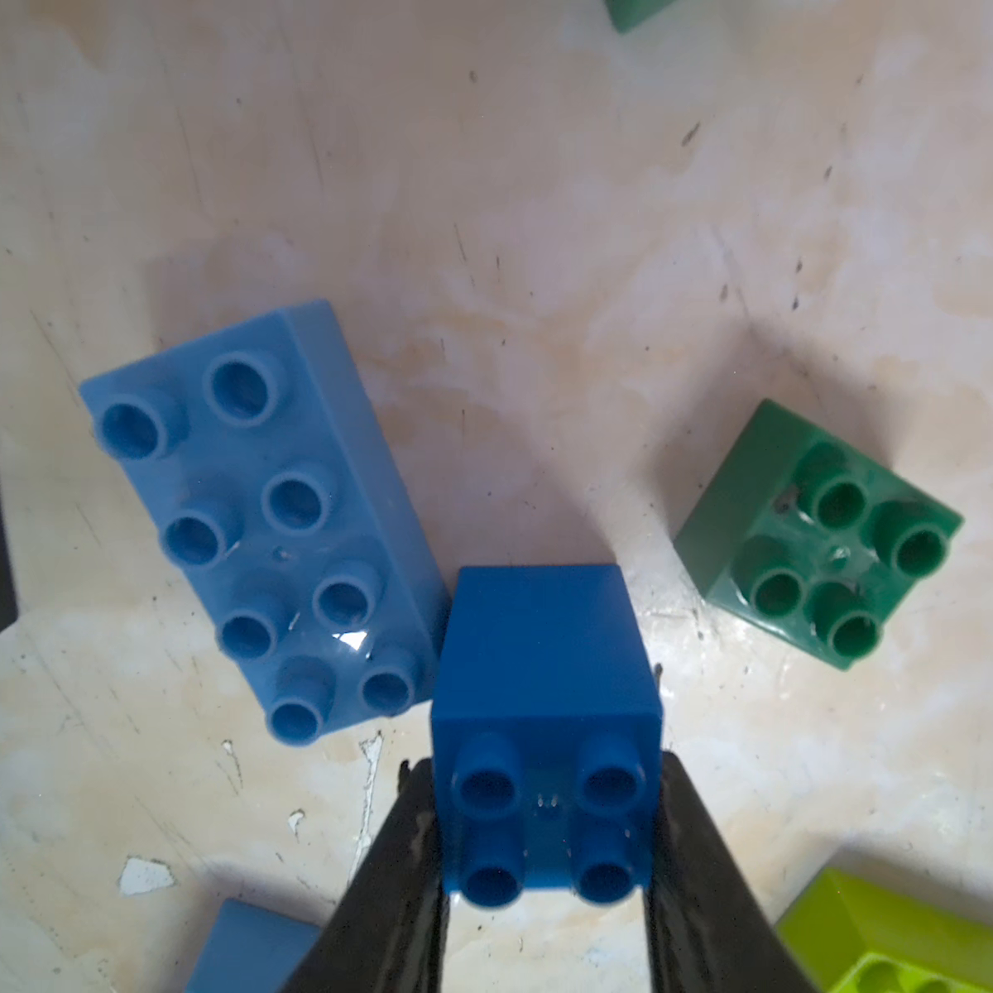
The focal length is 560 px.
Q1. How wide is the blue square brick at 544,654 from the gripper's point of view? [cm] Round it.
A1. About 3 cm

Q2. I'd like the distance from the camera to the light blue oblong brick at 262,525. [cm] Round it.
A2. About 8 cm

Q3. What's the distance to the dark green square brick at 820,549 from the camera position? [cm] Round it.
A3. About 9 cm

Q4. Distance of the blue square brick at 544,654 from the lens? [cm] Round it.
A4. About 8 cm

